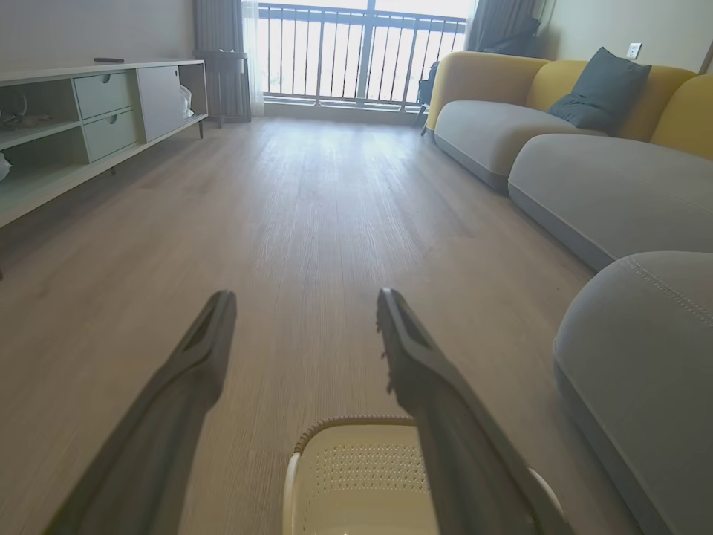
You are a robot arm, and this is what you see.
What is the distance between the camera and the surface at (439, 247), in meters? 1.37
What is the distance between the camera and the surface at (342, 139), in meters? 2.80
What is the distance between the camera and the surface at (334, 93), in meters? 3.58
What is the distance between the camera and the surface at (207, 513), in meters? 0.51
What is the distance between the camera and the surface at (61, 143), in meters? 1.17
